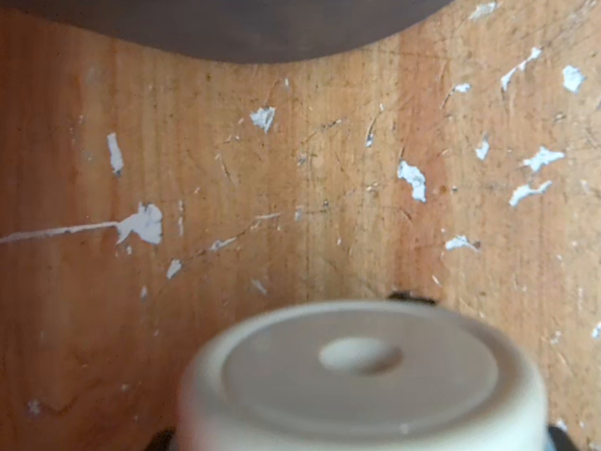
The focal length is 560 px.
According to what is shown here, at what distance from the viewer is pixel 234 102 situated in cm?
15.5

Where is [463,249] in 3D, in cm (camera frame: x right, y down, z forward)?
(4.5, 0.5, 14.9)

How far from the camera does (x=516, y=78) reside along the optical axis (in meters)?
0.141

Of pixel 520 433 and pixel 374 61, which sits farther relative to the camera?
pixel 374 61

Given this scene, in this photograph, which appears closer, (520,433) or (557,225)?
(520,433)

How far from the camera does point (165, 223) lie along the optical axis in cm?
16.2

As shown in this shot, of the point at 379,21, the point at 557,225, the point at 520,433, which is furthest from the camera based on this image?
the point at 557,225

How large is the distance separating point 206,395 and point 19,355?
0.118m

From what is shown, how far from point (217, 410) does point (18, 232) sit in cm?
12.0

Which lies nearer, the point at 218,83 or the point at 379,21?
the point at 379,21

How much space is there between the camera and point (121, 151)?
162 millimetres

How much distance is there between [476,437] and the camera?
0.066 meters

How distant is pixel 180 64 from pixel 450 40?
0.248ft

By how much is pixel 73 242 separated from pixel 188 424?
10.6cm

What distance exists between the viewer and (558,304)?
14.7 centimetres

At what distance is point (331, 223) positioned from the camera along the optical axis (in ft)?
0.506

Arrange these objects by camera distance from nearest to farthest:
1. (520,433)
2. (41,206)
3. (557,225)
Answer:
(520,433) → (557,225) → (41,206)

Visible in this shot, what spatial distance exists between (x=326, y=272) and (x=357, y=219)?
16 millimetres

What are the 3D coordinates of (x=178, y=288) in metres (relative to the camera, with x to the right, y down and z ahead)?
(-0.033, 0.015, 0.164)

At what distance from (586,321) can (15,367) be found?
15.9cm

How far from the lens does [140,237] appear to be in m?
0.164

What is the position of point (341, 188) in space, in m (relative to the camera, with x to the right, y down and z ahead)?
(0.012, -0.010, 0.153)

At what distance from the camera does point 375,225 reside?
0.152 meters
